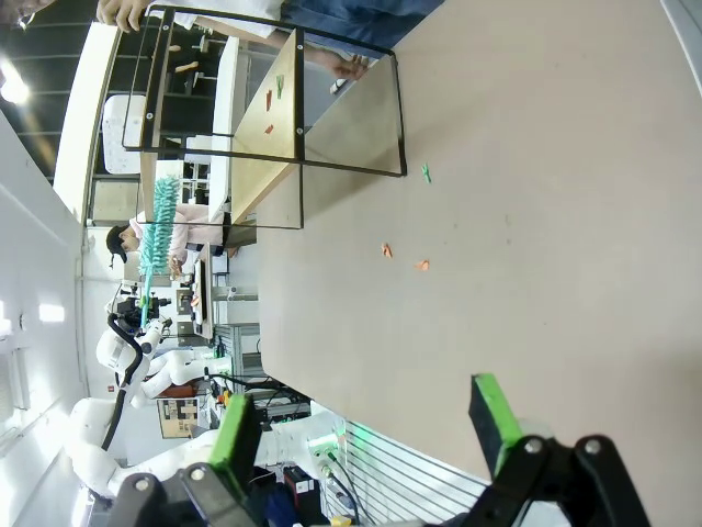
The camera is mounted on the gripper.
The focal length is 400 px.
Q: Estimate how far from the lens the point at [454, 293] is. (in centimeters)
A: 44.5 centimeters
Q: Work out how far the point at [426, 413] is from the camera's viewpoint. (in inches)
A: 19.2 inches
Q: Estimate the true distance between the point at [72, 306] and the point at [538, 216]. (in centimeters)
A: 552.3 centimeters
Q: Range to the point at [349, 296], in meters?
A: 0.680 meters
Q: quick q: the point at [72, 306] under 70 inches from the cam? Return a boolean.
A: false
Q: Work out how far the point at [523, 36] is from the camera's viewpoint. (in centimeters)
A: 32.9 centimeters
